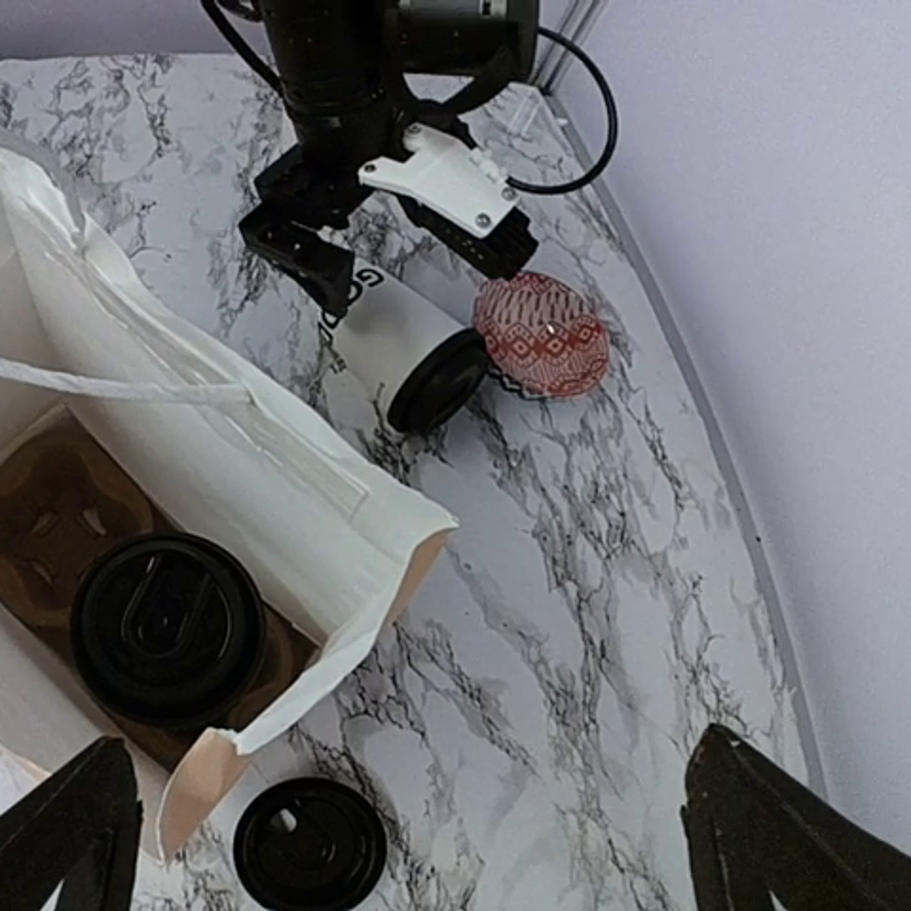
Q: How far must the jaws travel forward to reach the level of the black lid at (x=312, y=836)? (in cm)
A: Looks like 14.4 cm.
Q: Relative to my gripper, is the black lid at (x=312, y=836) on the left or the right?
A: Pretty sure it's left.
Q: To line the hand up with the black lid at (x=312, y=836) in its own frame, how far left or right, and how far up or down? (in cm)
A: Go 5.7 cm left and 26.5 cm down.
